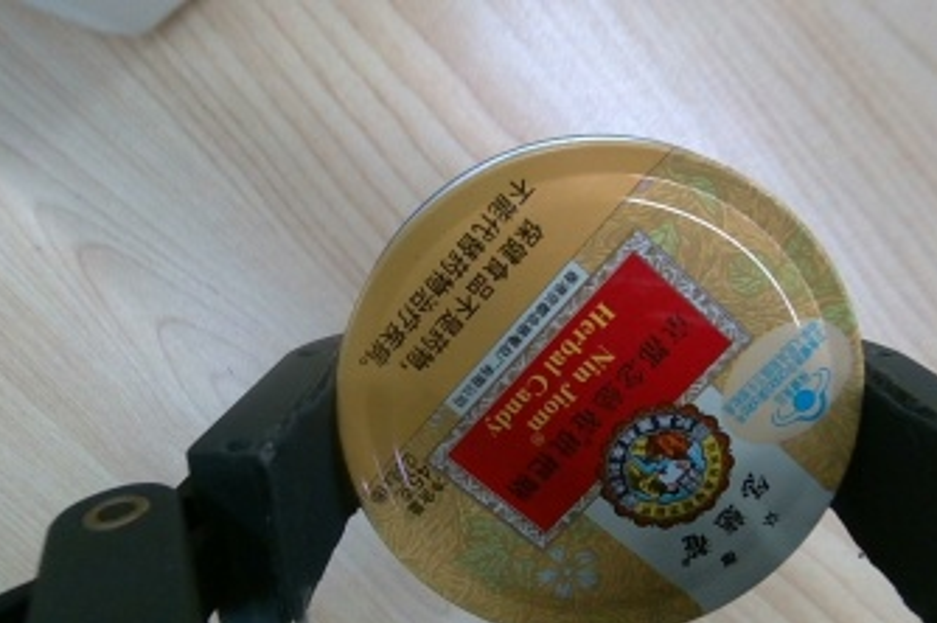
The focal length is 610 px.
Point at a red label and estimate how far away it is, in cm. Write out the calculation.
Location: (635, 346)
Edges: (497, 495), (681, 298)
Size in the image = sqrt((681 - 497)**2 + (495 - 298)**2) = 270 px
Physical size ~ 3.5 cm
Distance from the camera = focal length * physical size / size in the image = 610 * 3.5 / 270 = 7.9 cm
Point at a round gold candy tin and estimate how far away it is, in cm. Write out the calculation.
Location: (598, 385)
Edges: (485, 618), (712, 163)
Size in the image = sqrt((712 - 485)**2 + (618 - 163)**2) = 508 px
Physical size ~ 6.6 cm
Distance from the camera = focal length * physical size / size in the image = 610 * 6.6 / 508 = 7.9 cm
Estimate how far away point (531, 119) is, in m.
0.17
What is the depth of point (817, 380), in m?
0.08
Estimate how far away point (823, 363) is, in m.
0.08
